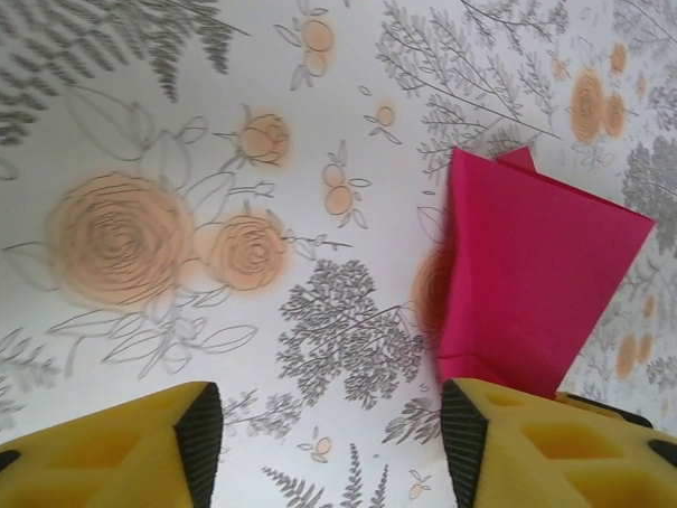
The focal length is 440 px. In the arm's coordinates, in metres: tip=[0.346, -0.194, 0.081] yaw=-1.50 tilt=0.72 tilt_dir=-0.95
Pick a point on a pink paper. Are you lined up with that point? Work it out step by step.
Pink paper: pixel (546, 250)
Going straight down, the gripper lands at: (211, 328)
Offset right in the image ≈ 0.147 m
Offset up in the image ≈ 0.018 m
Image right, in the arm's axes = (cos(yaw), sin(yaw)) = (cos(-1.50), sin(-1.50)) = (0.071, -0.997)
Image up, in the arm's axes = (-sin(yaw), cos(yaw)) = (0.997, 0.071)
Move = offset right · image right + offset up · image up = 0.147 · (0.071, -0.997) + 0.018 · (0.997, 0.071) = (0.028, -0.145) m
Target = tip + move = (0.346, -0.194) + (0.028, -0.145) = (0.374, -0.339) m
Length of the move = √(0.028² + (-0.145)²) = 0.148 m
Lined up (within 0.02 m)? 0.148 ≥ 0.02, so no
